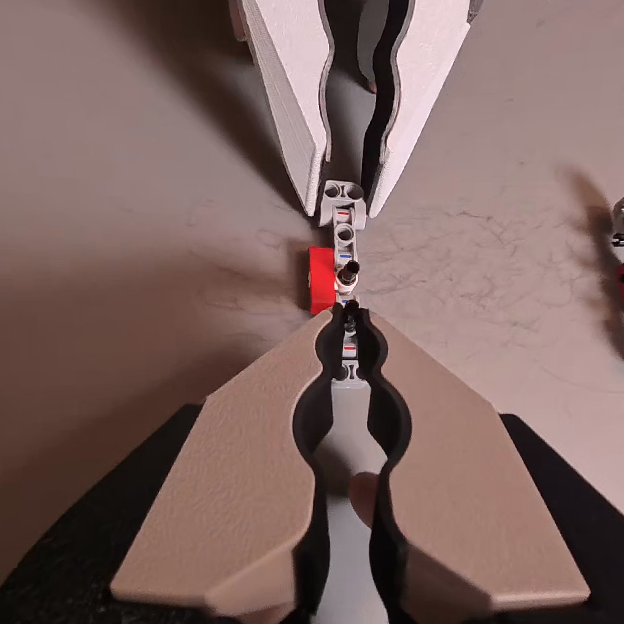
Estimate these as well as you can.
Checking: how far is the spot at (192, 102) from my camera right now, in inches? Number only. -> 7.5
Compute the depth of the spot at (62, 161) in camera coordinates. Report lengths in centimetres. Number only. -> 17.4
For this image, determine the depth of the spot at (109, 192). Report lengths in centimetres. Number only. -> 17.3
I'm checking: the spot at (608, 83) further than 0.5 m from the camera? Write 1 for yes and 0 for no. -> 0
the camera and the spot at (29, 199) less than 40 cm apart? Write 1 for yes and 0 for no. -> 1
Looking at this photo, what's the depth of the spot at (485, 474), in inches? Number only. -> 3.0
